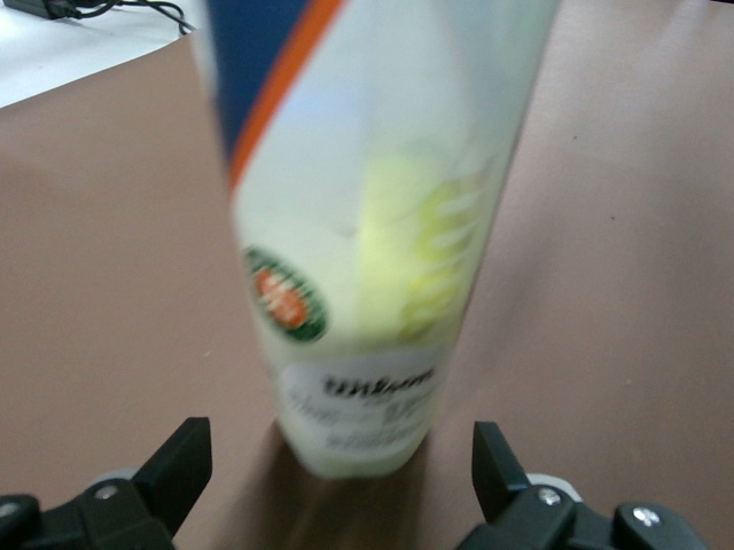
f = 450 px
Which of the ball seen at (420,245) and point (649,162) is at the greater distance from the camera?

Point (649,162) is the farther one.

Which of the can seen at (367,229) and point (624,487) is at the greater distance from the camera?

Point (624,487) is the farther one.

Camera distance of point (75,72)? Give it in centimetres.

That's 49.4 cm.

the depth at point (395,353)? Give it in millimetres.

Estimated at 128 mm.

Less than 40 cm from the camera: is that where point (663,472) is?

yes

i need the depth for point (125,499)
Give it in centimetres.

I'd estimate 10.1 cm.

